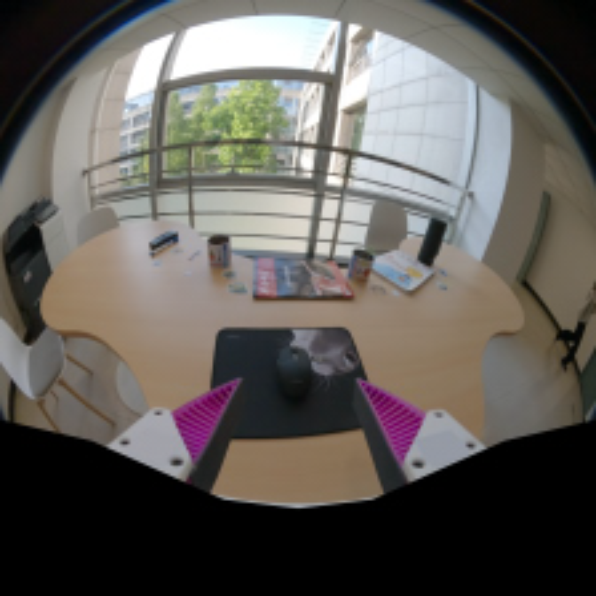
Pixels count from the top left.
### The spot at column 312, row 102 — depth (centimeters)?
136.6 centimeters

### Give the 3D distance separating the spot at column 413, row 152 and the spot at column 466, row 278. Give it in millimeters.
2069 millimeters

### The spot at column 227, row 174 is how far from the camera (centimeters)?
169.8 centimeters

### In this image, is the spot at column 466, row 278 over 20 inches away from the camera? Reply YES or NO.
YES

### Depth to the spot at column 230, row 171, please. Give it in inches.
66.4 inches

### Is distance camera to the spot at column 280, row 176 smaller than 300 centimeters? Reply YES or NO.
YES

